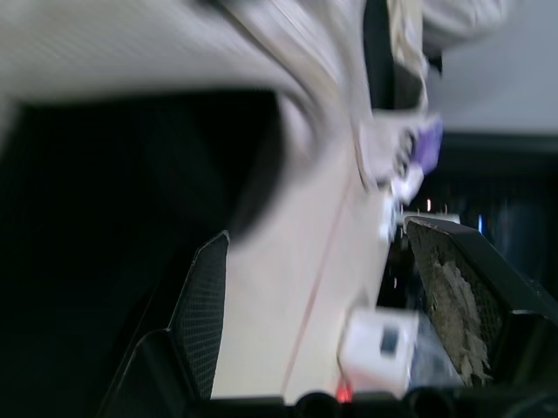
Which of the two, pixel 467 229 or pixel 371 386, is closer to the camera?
pixel 467 229

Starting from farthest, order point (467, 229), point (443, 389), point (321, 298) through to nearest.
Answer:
point (321, 298) → point (467, 229) → point (443, 389)

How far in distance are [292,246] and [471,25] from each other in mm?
758

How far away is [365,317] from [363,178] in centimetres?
16.8

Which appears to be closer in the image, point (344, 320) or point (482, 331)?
point (482, 331)

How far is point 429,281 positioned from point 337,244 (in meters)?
0.27

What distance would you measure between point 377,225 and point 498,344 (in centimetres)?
47.7

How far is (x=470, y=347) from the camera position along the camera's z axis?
7.0 cm

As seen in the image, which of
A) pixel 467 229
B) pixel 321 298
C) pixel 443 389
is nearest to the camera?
pixel 443 389

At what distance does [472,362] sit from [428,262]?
26 millimetres

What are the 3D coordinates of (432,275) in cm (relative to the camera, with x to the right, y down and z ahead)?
(3.8, 1.6, 8.5)

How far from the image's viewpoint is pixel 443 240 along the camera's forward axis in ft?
0.26

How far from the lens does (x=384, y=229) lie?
0.57m

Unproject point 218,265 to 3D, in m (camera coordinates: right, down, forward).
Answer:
(-0.017, 0.014, 0.090)

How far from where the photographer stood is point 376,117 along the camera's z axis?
337mm

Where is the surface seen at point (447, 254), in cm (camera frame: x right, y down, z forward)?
(3.8, 1.0, 7.8)

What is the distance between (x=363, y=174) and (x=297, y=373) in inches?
8.67

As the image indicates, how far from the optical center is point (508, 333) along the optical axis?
0.06 meters

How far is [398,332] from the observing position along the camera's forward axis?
0.39 metres

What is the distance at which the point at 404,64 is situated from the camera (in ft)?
1.25

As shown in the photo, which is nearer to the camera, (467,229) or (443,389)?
(443,389)

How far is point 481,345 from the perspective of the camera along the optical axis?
0.220 ft

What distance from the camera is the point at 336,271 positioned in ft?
1.20
